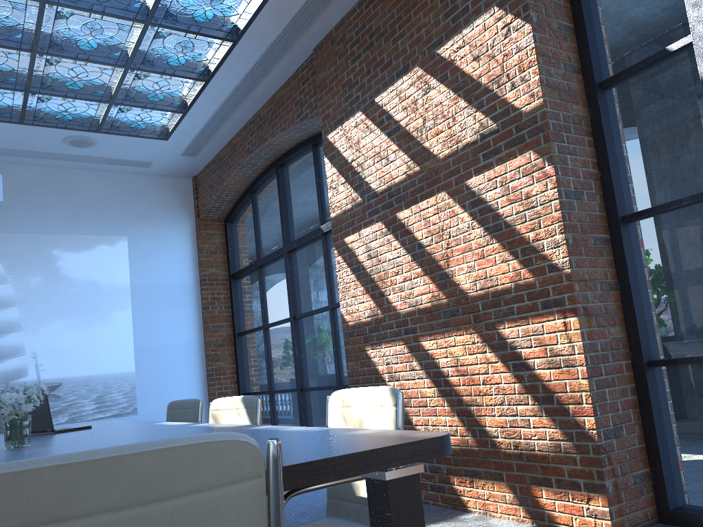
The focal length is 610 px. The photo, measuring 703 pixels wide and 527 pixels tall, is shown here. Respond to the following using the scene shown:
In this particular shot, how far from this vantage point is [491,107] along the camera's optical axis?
3767 mm

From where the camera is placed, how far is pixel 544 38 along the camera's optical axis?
353 centimetres

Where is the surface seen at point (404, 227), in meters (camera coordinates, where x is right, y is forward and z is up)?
(0.40, 4.53, 0.45)

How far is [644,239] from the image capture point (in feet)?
11.3

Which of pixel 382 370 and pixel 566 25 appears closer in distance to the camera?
pixel 566 25

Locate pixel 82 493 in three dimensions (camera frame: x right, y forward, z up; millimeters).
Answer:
(-341, 773, -261)

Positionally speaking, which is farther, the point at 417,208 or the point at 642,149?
the point at 417,208

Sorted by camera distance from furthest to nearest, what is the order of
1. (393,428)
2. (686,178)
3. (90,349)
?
(90,349)
(686,178)
(393,428)

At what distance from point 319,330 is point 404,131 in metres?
2.78

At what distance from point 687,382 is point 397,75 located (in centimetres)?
288

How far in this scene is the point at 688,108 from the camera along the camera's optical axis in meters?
3.22

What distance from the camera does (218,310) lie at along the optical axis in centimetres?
851

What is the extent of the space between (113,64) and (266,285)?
3.20 metres

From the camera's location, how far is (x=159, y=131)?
7.12 metres

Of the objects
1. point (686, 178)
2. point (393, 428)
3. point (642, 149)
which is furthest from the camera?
point (642, 149)

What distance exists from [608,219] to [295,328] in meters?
4.20

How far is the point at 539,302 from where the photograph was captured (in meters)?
3.48

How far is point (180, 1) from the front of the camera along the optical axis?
4.79m

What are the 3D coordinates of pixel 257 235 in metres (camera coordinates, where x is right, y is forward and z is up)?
(-1.24, 7.97, 0.69)

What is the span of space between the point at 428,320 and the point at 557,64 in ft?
6.01

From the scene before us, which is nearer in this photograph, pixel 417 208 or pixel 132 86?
pixel 417 208

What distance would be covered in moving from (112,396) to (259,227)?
2.85m

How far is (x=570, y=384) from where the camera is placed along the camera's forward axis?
3.31 meters
